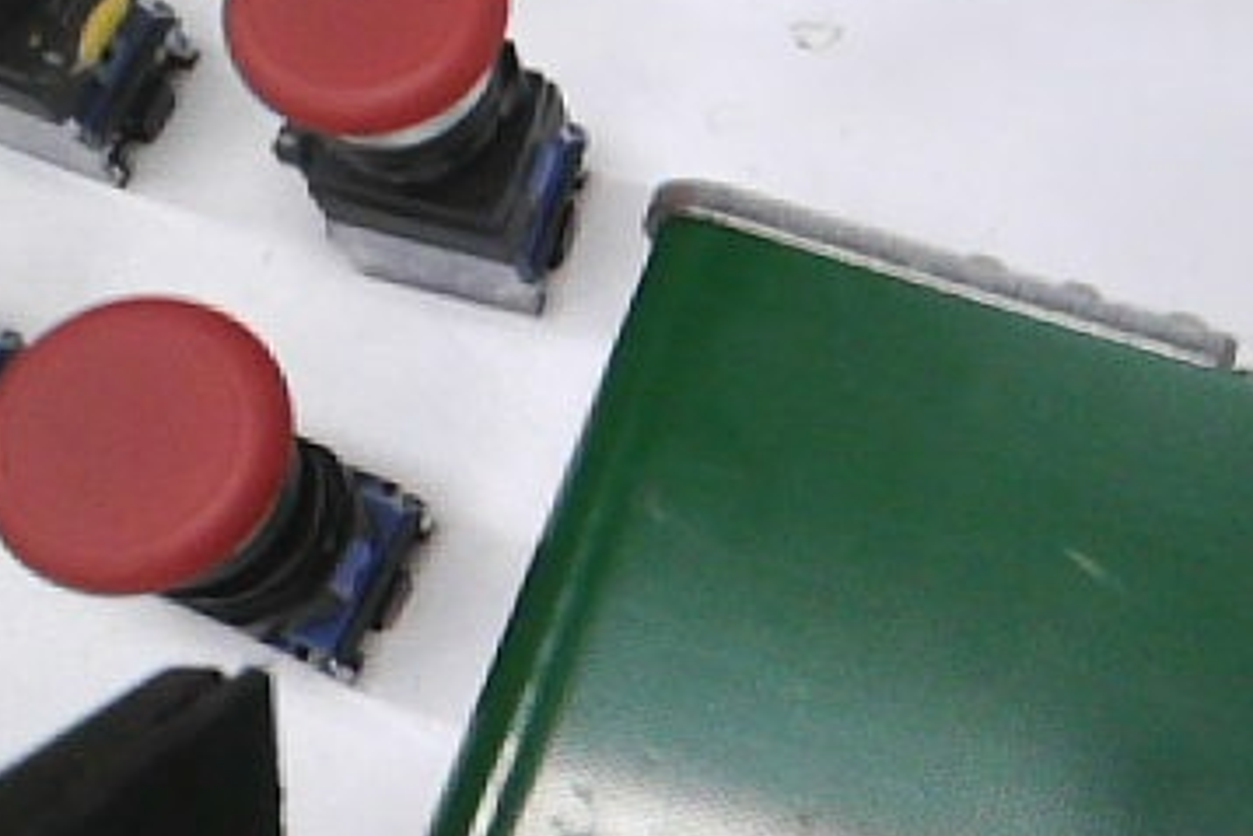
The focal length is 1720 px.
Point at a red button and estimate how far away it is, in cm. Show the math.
Position in the image: (134, 459)
Endpoints: (122, 303), (148, 589)
Span in pixels = sqrt((148 - 122)**2 + (589 - 303)**2) = 287 px
Physical span ~ 3.7 cm
Depth = focal length * physical span / span in pixels = 1720 * 3.7 / 287 = 22.2 cm
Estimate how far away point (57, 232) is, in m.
0.301
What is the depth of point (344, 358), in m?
0.295
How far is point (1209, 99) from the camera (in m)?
0.314
